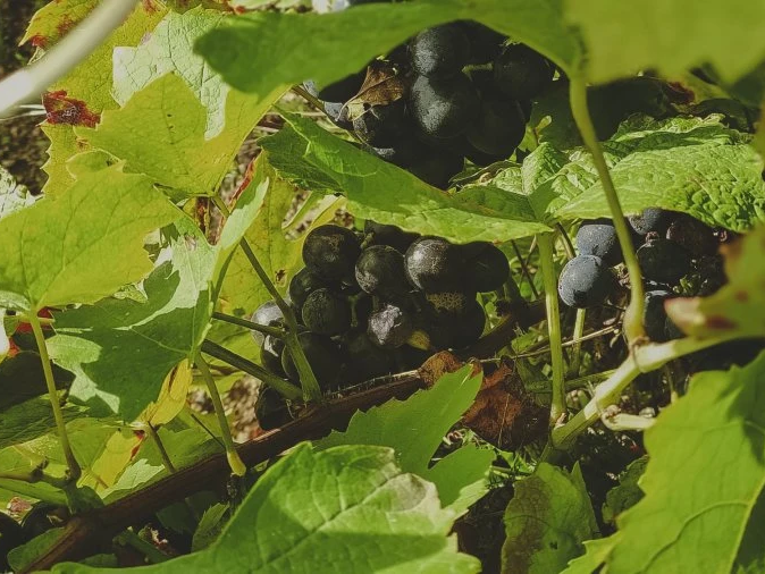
Give the depth of the grape cluster seen at <376, 305> relative to the camera. A rough figure will do. Answer in a sentence. In camera coordinates, the grape cluster seen at <376, 305> has a depth of 36 centimeters.
Looking at this photo, what's the depth of the green stalk seen at <615, 211>? A rough figure will do. Answer in a sentence. The distance between the lens and the green stalk seen at <615, 211> is 27 centimeters.
How far is the green leaf seen at <389, 183> from the green stalk seen at <615, 211>? A rough figure will do. Answer in a sentence. Taking depth into account, the green leaf seen at <389, 183> and the green stalk seen at <615, 211> are 7 centimeters apart.
Quick sanity check: the green leaf seen at <389, 183> more than 20 centimeters out from the camera? Yes
Please report the distance between the lens and the black grape seen at <444, 104>. A rough figure will do. Answer in a sentence. The camera sees the black grape seen at <444, 104> at a depth of 34 centimeters.
Can you tell how far the spot at pixel <27, 365> is from the camera? A rough figure will do. Answer in a sentence. From where the picture was taken, the spot at pixel <27, 365> is about 34 centimeters away.
Estimate the camera's range to the spot at pixel <139, 393>. A rough figure will do. Tell me briefly. The depth of the spot at pixel <139, 393> is 32 centimeters.
